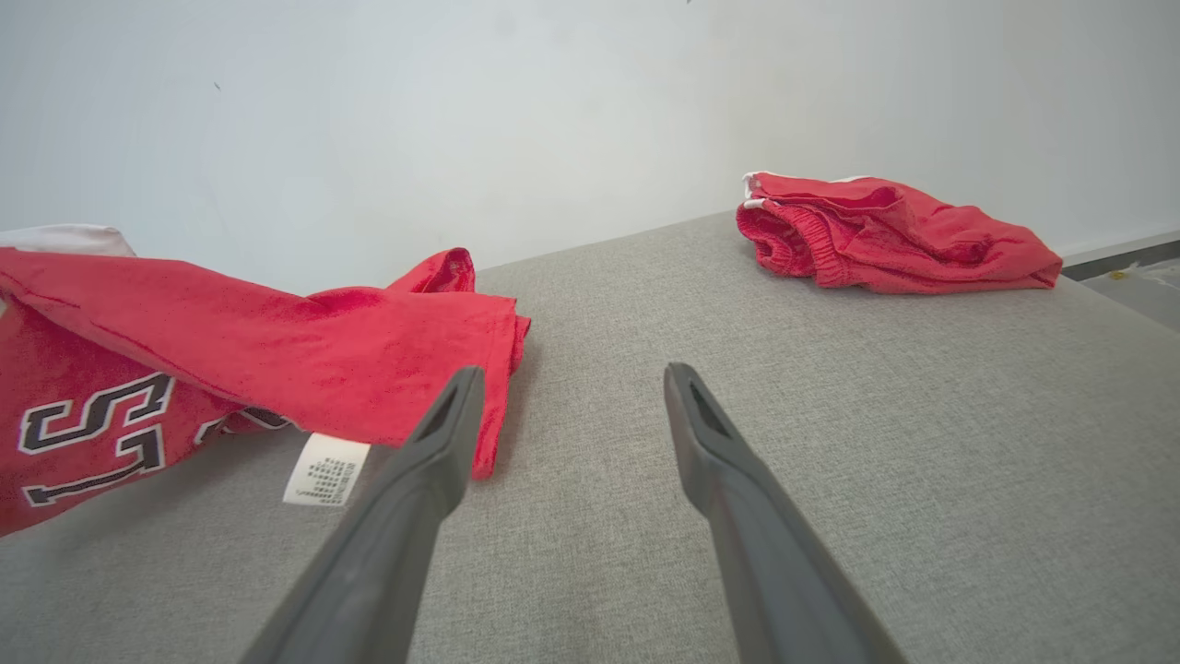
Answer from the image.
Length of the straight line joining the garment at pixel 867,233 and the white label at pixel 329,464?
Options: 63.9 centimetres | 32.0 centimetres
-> 32.0 centimetres
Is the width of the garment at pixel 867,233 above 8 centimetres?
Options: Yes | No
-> No
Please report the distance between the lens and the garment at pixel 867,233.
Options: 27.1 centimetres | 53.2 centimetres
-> 27.1 centimetres
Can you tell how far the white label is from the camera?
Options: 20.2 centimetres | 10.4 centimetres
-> 20.2 centimetres
